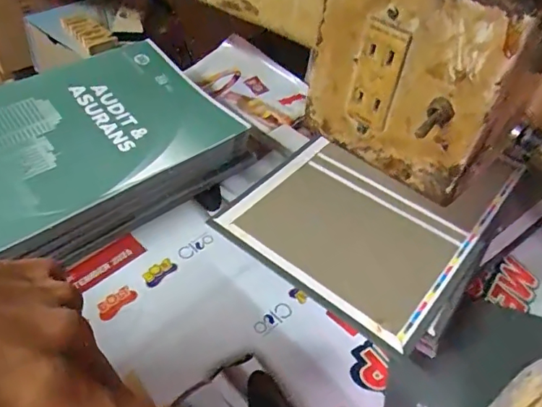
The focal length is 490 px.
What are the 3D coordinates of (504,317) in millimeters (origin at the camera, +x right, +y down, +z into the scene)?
(219, 107, 496)

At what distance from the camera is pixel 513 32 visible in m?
0.24

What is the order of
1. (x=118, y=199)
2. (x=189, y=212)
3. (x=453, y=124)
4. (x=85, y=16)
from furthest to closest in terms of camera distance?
(x=85, y=16), (x=189, y=212), (x=118, y=199), (x=453, y=124)

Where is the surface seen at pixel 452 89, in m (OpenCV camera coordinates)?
(0.100, -0.064, 0.283)

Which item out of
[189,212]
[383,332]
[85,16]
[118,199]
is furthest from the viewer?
[85,16]

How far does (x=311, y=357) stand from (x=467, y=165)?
0.730 feet

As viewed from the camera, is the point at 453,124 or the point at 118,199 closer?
the point at 453,124

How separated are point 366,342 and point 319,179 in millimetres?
186

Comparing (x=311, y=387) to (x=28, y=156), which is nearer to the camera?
(x=311, y=387)

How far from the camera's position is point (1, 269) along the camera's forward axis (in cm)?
19.4

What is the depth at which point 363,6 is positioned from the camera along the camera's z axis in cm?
28.9

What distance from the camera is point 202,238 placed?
523 millimetres

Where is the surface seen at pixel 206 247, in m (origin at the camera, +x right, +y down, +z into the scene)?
(-0.069, 0.046, 0.518)

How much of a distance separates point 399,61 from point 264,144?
33.9cm

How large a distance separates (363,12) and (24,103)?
410 millimetres

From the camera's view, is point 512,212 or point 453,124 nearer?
point 453,124

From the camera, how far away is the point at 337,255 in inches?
22.44

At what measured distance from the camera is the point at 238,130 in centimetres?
55.4

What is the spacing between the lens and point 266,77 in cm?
73.8

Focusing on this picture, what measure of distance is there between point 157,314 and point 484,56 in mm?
342

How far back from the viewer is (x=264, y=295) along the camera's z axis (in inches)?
19.02

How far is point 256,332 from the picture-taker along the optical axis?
453mm

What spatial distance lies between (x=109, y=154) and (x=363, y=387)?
33.5cm
